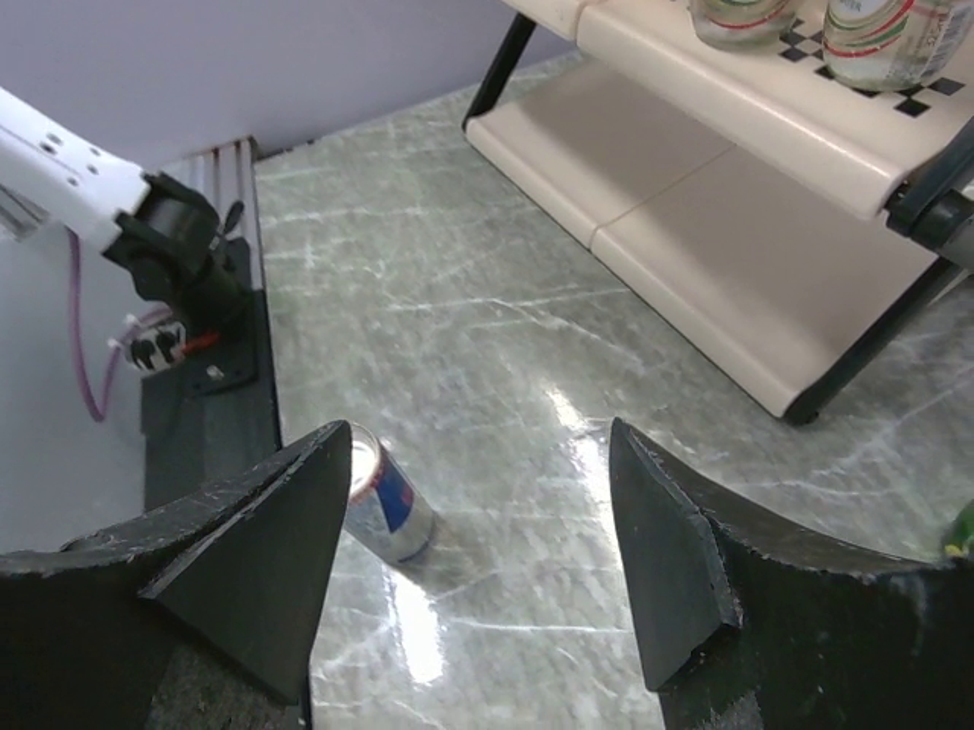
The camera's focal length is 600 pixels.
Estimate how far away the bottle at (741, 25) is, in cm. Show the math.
Real span ≈ 5.3 cm
Opposite edges: (693, 25), (792, 25)
Span in pixels = 792 − 693 = 99 px
Distance from the camera = focal length × real span / span in pixels = 600 × 5.3 / 99 = 32.1 cm
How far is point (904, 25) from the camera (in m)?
0.273
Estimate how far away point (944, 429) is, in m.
0.431
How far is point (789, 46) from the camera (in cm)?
33.8
